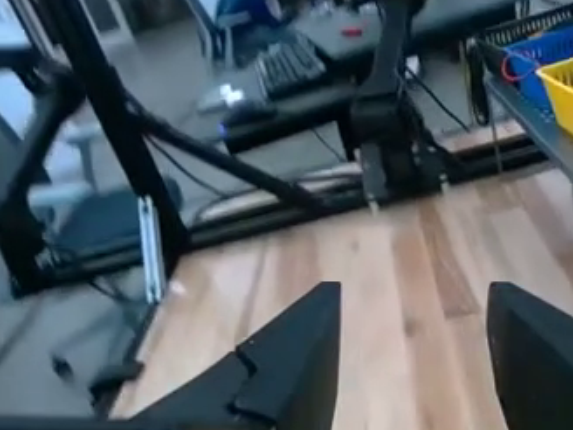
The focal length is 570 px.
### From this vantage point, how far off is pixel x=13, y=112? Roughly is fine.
250 cm

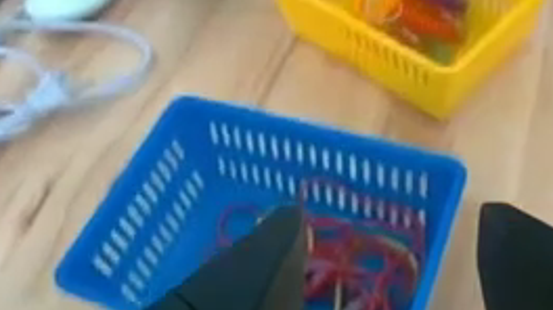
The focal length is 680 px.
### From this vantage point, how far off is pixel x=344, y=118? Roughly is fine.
40 cm

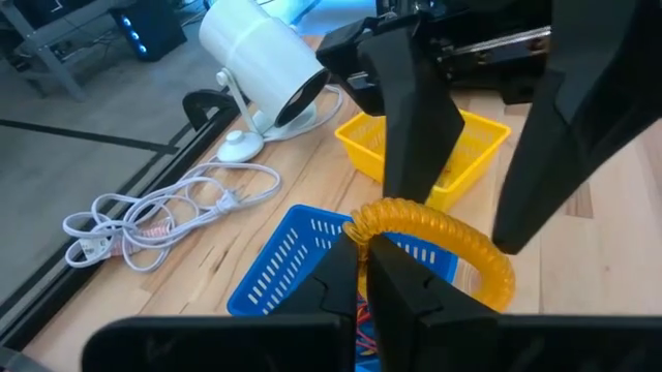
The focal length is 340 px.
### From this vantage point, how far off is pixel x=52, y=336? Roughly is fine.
33 cm

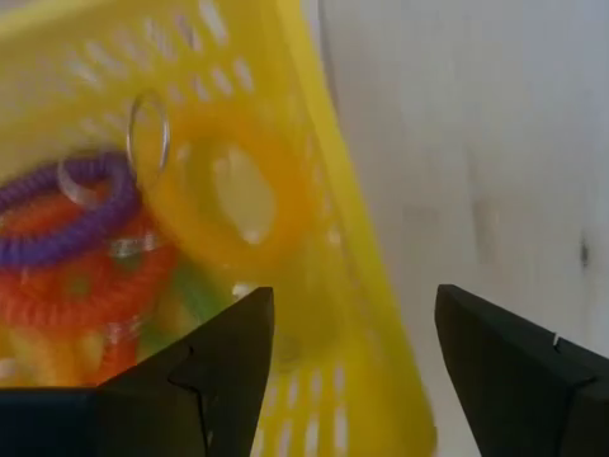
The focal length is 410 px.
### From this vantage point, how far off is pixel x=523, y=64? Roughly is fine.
13 cm

